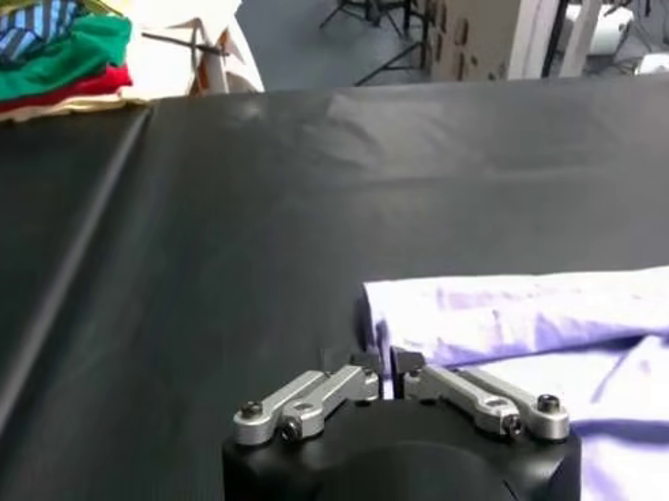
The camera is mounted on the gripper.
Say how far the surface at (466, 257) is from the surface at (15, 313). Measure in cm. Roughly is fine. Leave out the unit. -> 33
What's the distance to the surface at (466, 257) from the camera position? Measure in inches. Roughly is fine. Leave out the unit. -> 14
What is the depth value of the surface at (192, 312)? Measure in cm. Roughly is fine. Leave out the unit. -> 32
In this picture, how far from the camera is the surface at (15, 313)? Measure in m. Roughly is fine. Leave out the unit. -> 0.33
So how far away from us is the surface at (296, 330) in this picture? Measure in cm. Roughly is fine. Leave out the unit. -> 30
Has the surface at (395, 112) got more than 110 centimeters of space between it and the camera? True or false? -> false
